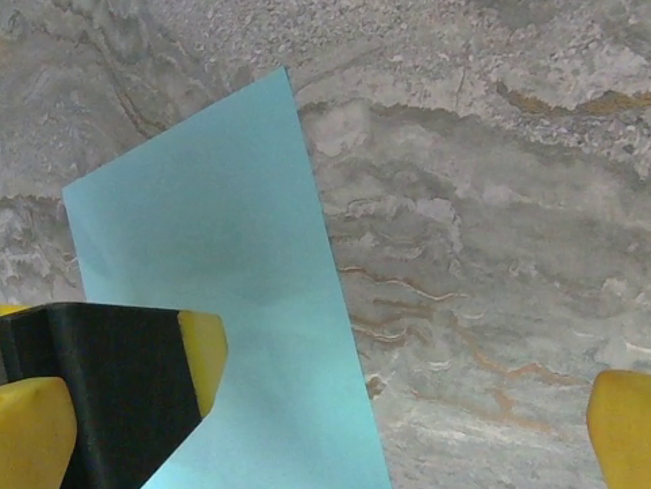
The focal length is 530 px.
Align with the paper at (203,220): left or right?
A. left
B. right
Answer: A
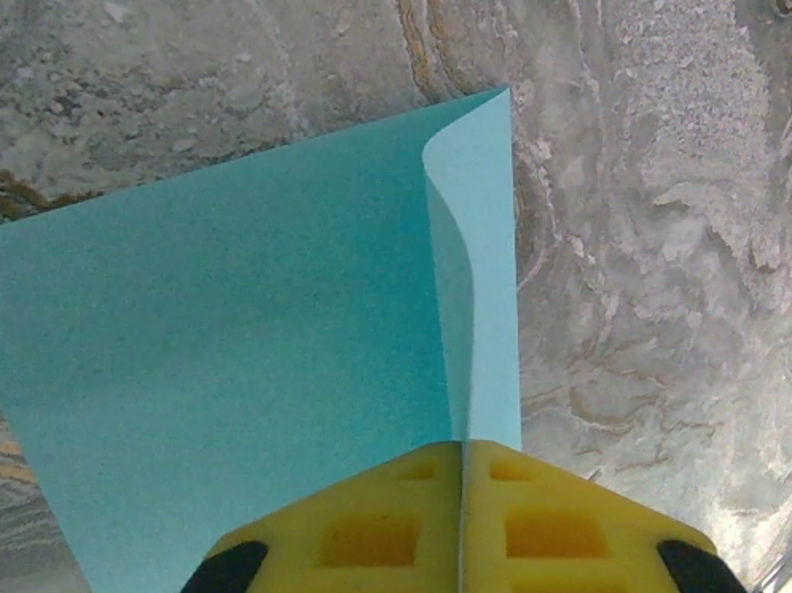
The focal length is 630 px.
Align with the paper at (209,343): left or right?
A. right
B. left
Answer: B
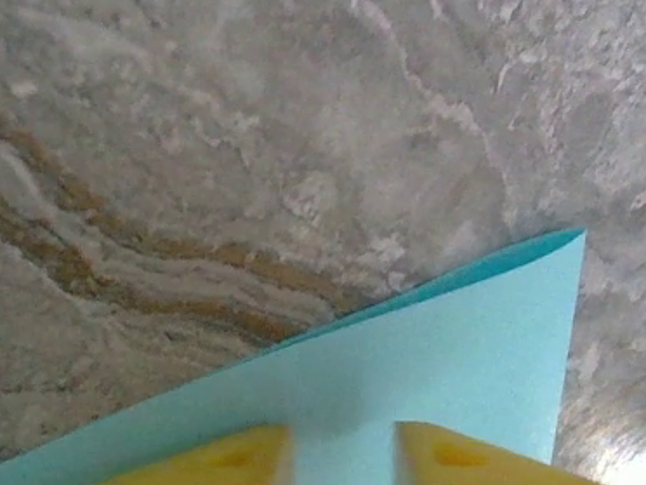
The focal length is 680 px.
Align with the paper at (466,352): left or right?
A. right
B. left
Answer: A
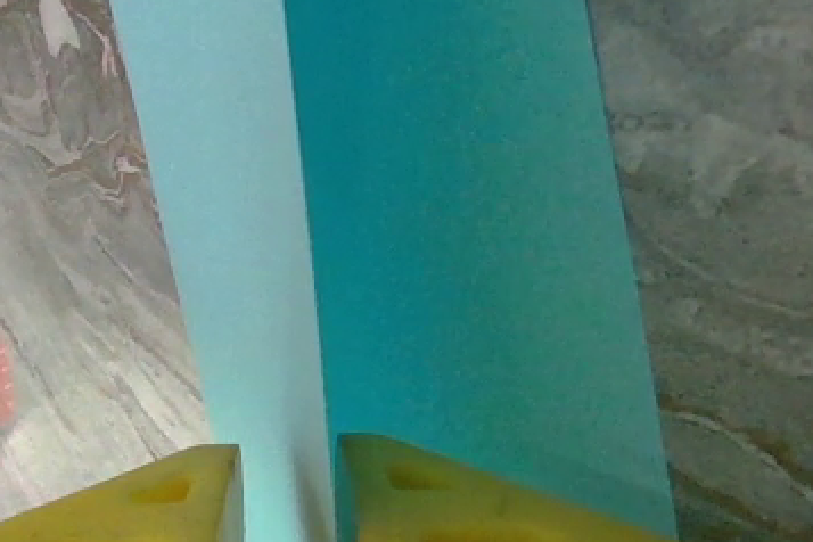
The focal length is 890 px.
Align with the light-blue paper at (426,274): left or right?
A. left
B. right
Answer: B
